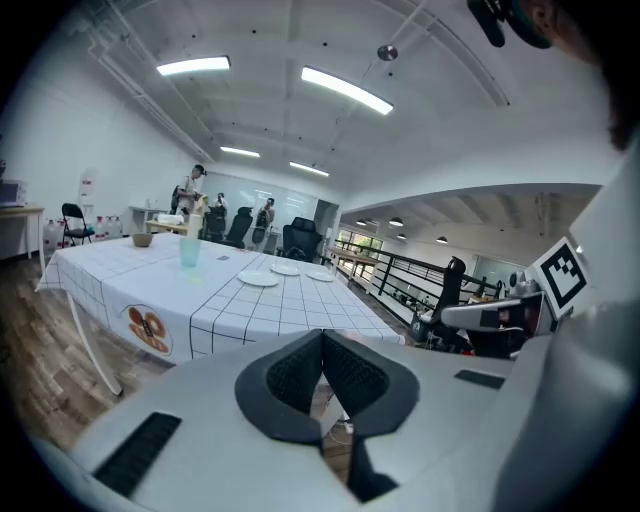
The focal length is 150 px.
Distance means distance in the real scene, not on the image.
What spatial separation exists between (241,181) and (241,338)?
232.51 inches

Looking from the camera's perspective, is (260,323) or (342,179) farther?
(342,179)

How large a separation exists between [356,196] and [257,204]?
3.480 meters

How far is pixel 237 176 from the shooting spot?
4.643m

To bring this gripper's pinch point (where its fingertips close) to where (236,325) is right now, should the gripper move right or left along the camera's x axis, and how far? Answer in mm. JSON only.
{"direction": "left", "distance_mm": 183}

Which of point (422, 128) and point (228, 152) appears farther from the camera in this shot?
point (228, 152)

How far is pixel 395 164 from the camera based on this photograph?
10.245 ft

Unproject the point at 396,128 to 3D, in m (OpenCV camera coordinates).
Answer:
(1.760, -2.965, 2.698)

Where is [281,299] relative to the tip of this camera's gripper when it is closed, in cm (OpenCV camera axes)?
(-12.9, 8.3, 33.3)

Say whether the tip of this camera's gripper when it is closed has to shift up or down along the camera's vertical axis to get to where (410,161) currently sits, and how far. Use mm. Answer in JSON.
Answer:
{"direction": "up", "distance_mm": 2058}

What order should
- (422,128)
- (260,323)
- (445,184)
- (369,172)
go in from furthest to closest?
(369,172)
(422,128)
(445,184)
(260,323)

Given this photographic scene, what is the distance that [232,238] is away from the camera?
2.081 m

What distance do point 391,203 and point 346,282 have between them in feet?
7.400

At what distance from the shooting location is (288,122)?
3.311m

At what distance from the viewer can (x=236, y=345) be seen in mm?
266

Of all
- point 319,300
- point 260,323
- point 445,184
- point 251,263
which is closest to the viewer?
point 260,323

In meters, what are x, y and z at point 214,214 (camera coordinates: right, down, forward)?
(-1.914, -0.731, 2.341)

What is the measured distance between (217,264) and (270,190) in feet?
17.180

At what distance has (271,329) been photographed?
29.6 centimetres

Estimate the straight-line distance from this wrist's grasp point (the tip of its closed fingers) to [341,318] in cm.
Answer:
34.2

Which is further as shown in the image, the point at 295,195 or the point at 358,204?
the point at 295,195

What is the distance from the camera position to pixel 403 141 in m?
2.855

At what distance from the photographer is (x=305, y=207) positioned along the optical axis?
545.2 cm

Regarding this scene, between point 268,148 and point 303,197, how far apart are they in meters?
2.182

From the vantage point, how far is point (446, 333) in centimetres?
115.8

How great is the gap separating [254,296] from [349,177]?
6099 mm

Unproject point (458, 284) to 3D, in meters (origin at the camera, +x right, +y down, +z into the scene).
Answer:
(1.556, 0.334, 1.349)
